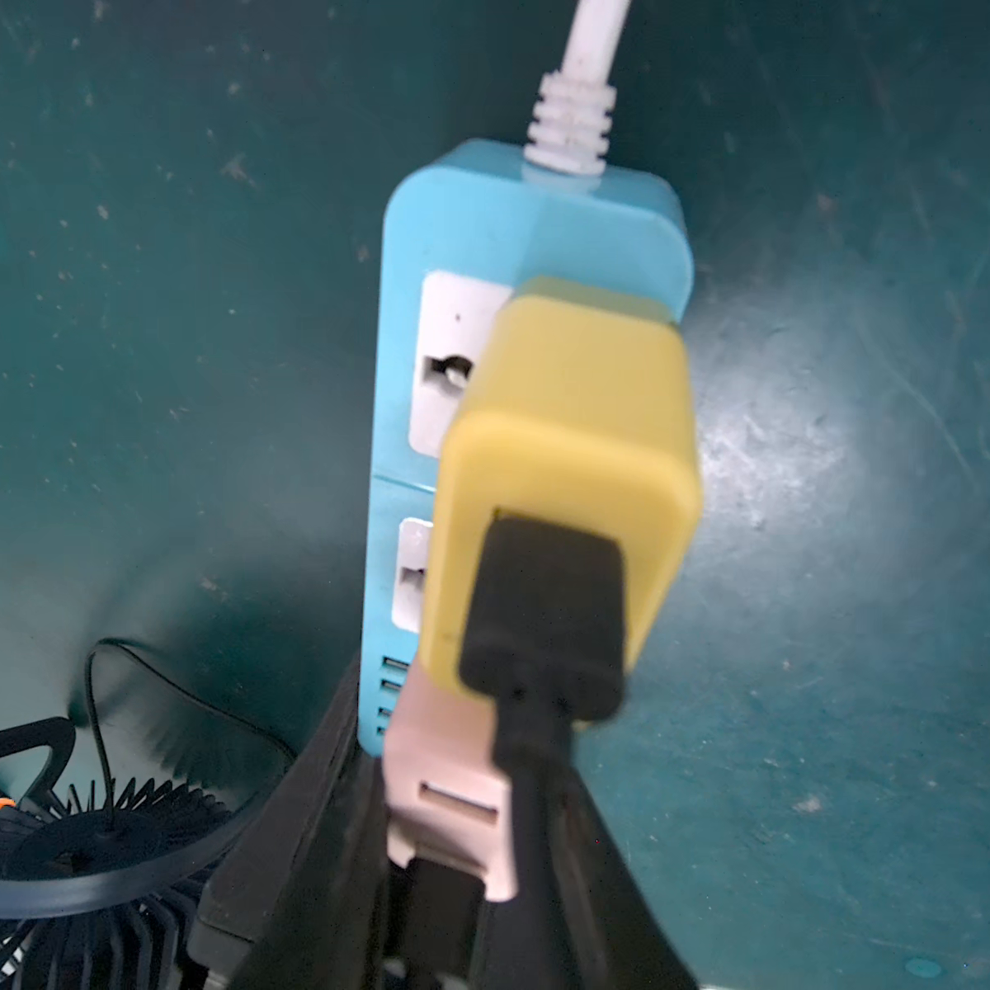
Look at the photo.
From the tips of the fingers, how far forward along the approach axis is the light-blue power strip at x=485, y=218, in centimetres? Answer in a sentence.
The remaining forward travel before the fingers are even with the light-blue power strip at x=485, y=218 is 3.0 cm.
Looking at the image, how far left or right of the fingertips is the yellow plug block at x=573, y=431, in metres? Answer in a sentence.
Centering the tool tip on the yellow plug block at x=573, y=431 calls for a sideways translation of 0.014 m to the right.
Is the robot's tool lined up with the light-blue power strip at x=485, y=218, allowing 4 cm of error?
no
